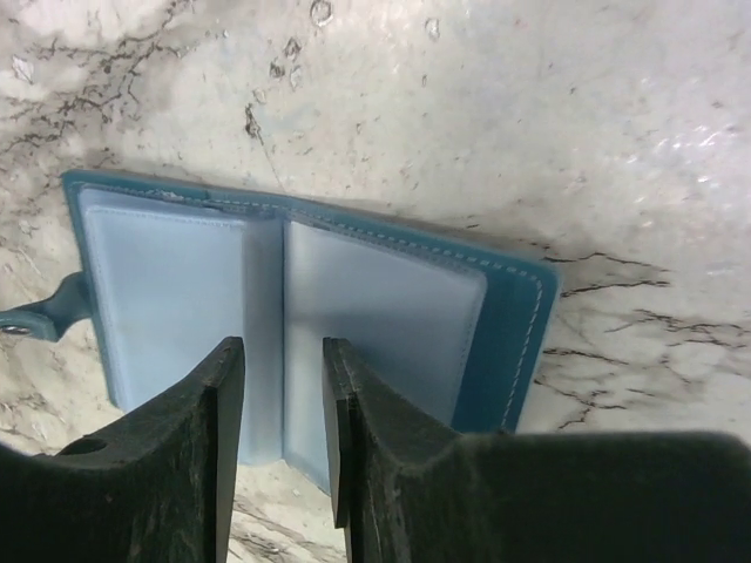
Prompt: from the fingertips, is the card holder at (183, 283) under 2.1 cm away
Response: no

